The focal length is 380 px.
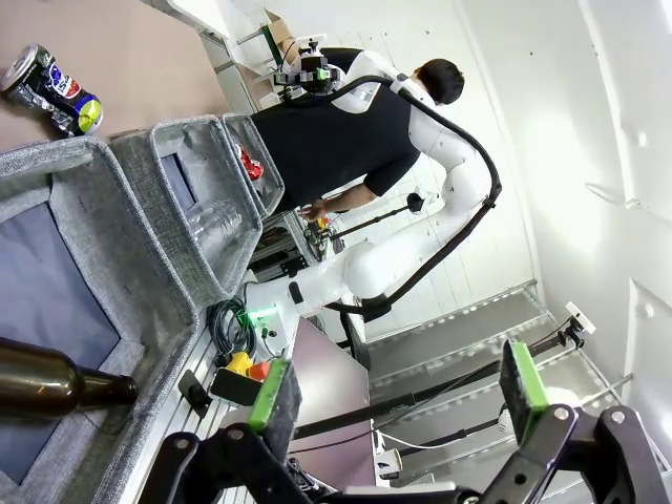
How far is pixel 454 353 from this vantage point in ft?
11.648

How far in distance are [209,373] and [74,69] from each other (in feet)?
2.016

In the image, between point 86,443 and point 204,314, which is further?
point 204,314

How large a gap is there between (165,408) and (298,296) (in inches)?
19.22

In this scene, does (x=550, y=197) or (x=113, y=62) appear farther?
(x=550, y=197)

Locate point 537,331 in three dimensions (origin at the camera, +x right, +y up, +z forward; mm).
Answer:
(1964, -719, 3328)

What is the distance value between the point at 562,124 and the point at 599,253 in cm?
95.7

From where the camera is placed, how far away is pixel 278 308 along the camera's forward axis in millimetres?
963

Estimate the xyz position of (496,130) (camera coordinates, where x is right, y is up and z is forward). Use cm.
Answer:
(146.4, 116.8, 315.1)

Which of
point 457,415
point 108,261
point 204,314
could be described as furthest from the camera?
point 457,415

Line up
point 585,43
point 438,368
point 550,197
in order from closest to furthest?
point 585,43
point 550,197
point 438,368

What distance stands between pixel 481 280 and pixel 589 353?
4.424ft

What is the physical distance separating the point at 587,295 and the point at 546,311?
852mm

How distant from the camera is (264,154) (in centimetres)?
97.3

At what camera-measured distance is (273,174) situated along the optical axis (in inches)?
40.29

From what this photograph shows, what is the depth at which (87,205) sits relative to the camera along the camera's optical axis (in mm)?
334

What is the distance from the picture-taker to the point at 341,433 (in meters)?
0.968

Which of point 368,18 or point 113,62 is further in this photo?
point 368,18

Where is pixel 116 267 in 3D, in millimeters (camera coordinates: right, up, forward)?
(-236, -10, 360)

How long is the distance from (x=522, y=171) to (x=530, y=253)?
940 mm

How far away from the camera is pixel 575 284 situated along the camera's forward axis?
2.778 meters

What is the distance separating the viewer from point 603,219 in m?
2.115

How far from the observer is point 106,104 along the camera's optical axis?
1.462 feet
